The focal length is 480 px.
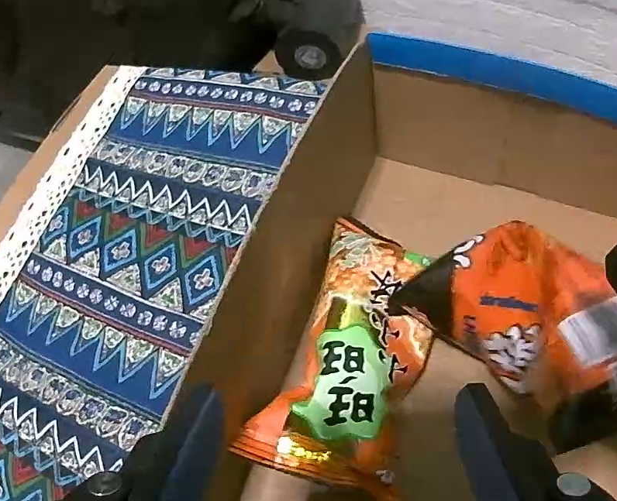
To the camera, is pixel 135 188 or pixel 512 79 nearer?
pixel 512 79

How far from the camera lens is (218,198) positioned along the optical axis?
0.360 meters

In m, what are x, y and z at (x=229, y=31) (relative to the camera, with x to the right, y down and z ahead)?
(-0.133, -0.361, 0.719)

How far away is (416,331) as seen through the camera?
253 mm

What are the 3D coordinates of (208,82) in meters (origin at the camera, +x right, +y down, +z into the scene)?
(-0.092, -0.153, 0.409)

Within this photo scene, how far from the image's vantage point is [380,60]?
11.01 inches

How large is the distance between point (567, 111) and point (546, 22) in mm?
673

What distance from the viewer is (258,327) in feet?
0.723

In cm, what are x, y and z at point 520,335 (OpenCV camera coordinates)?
(9.3, 3.7, 19.3)

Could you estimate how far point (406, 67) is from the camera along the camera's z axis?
0.276 m

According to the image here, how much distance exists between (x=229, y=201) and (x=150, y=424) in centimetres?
17.3

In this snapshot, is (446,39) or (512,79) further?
(446,39)

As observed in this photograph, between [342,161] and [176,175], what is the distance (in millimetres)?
158

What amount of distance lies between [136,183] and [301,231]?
19.6 cm

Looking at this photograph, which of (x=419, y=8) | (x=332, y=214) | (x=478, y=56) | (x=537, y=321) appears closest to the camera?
(x=537, y=321)

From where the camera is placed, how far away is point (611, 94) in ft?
0.729

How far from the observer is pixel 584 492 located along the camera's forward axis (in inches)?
2.54

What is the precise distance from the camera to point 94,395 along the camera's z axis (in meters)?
0.281

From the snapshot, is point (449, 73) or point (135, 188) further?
point (135, 188)

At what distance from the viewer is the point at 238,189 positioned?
0.362 meters

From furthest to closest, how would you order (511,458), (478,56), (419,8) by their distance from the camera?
(419,8) > (478,56) > (511,458)

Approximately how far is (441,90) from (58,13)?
19.24 inches

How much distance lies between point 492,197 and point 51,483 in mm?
356
